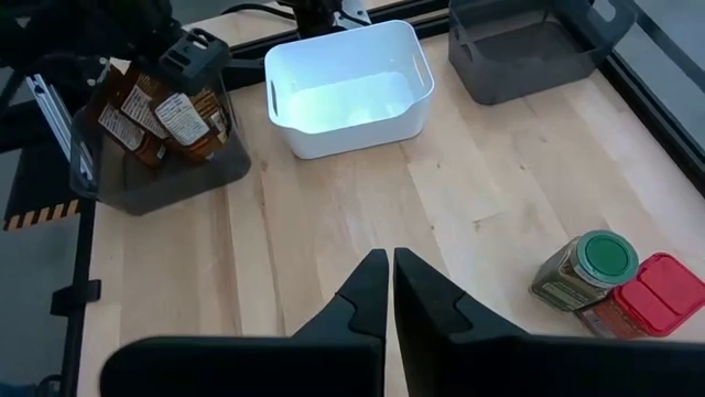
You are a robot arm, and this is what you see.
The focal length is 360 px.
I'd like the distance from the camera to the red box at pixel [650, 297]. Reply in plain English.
Relative to the camera, the red box at pixel [650, 297] sits at a depth of 28.4 centimeters.

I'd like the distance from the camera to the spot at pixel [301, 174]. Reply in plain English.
Relative to the camera, the spot at pixel [301, 174] sits at a depth of 46.7 centimeters.

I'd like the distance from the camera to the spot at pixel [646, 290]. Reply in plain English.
Relative to the camera, the spot at pixel [646, 290] sits at a depth of 28.6 centimeters.

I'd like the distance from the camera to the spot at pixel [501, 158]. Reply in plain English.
Relative to the camera, the spot at pixel [501, 158] sits at a depth of 44.6 centimeters.

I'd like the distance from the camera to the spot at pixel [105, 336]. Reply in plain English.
Relative to the camera, the spot at pixel [105, 336] sits at a depth of 40.0 centimeters.

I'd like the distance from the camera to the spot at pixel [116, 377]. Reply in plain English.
Relative to the camera, the spot at pixel [116, 377] sits at a depth of 3.6 centimeters.

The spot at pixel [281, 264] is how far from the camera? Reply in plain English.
The spot at pixel [281, 264] appears at a camera distance of 41.5 centimeters.

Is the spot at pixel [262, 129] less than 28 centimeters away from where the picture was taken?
No

